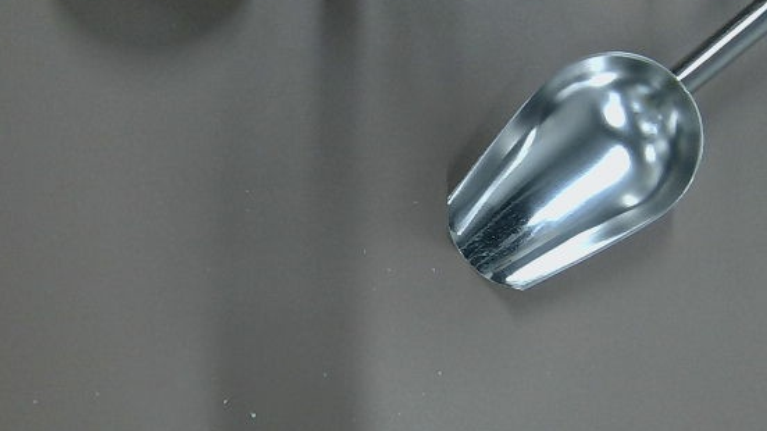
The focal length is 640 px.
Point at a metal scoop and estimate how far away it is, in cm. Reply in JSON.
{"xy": [598, 156], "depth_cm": 36.8}
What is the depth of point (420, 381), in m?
0.394
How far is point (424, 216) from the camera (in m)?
0.395
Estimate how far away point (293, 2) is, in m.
0.402
